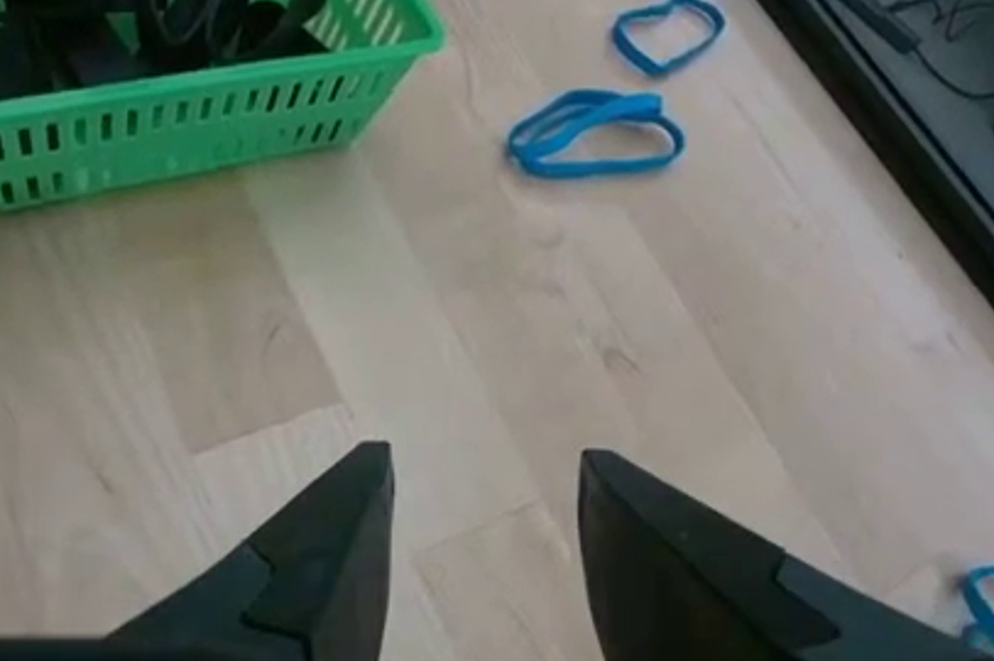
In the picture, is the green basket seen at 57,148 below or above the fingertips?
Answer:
above
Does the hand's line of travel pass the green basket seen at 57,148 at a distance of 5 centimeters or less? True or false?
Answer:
false
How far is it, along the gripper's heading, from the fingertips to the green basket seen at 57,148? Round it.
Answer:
0.12 meters
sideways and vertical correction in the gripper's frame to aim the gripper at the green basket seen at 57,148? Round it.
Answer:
0.11 meters to the left; 0.03 meters up
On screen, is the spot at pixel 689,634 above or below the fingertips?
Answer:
below
